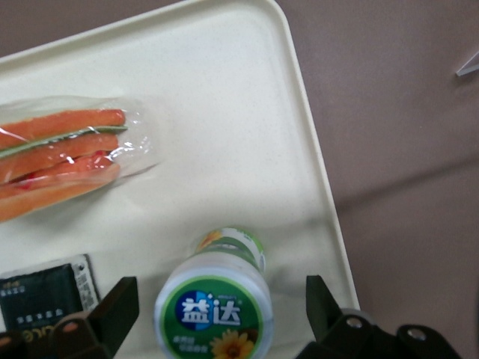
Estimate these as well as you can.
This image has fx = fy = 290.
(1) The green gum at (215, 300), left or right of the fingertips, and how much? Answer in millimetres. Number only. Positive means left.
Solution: 2
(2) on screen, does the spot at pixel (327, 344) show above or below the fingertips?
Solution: below
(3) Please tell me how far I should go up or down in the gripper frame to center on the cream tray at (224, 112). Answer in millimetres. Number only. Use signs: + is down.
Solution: -94
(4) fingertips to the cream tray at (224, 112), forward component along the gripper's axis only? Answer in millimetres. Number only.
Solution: 60
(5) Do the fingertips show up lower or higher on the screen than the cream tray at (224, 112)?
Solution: lower
